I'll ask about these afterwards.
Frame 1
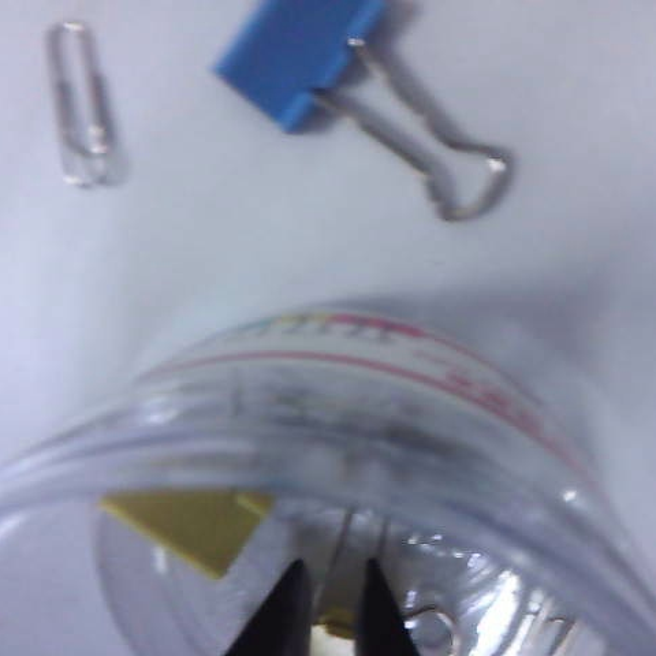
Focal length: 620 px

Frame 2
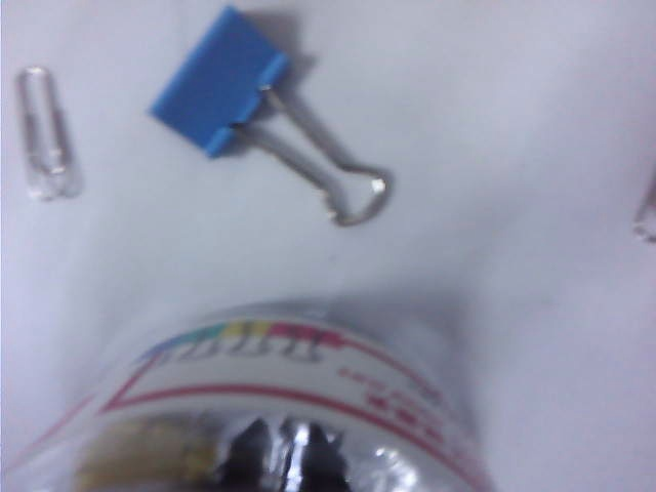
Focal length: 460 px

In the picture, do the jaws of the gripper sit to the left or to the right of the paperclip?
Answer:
right
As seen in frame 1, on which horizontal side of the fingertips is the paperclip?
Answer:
left
